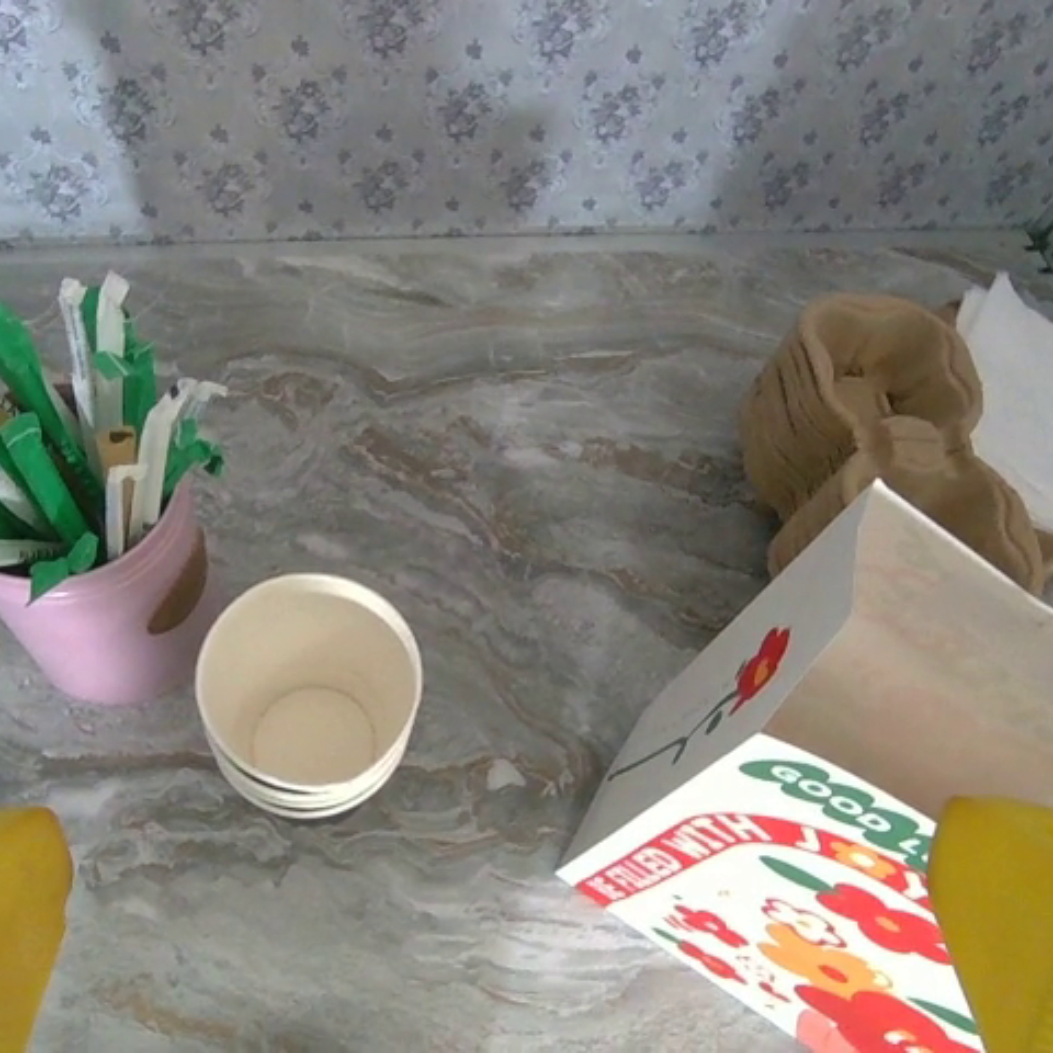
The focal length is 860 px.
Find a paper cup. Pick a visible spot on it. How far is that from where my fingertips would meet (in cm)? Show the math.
Where the fingertips would meet: at (494, 851), depth ~ 9.3 cm
Paper cup: at (308, 678), depth ~ 43.1 cm
Ahead = object depth - fingertip depth = 43.1 - 9.3 = 33.8 cm
Right of the fingertips ~ -8.8 cm
Down from the fingertips ~ 4.0 cm
Distance = sqrt(ahead**2 + right**2 + down**2) = sqrt(33.8**2 + (-8.8)**2 + 4.0**2) = 35.2 cm
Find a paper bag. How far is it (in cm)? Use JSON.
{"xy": [893, 678], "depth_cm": 34.9}
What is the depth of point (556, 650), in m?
0.532
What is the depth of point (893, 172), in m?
0.749
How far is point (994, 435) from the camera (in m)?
0.580
